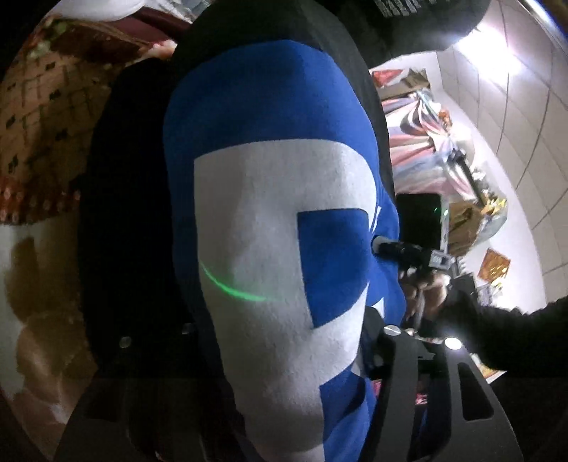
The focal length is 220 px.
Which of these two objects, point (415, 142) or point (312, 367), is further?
point (415, 142)

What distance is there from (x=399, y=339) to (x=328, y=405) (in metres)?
0.046

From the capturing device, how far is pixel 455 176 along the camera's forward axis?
147.4cm

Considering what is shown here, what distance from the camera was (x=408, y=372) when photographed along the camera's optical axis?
61 millimetres

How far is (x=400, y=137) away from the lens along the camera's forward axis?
74.56 inches

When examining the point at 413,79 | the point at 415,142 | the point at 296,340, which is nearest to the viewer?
the point at 296,340

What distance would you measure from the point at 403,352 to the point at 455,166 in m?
2.144

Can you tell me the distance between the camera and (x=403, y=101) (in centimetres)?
190.2

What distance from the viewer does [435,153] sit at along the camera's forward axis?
5.311ft

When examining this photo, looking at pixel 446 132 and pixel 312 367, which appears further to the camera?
pixel 446 132

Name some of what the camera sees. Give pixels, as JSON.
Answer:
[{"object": "tiled wall", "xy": [525, 142]}]

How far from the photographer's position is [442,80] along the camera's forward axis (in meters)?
1.960

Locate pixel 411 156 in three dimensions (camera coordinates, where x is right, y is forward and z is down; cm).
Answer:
(120.5, 178.4, -77.1)

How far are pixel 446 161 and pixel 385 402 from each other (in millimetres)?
2187

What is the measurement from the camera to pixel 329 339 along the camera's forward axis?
0.060 meters

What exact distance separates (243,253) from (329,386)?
0.176 feet

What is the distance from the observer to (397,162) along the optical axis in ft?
6.139

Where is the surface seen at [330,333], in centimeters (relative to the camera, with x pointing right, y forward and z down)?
(1.3, 6.1, 3.0)
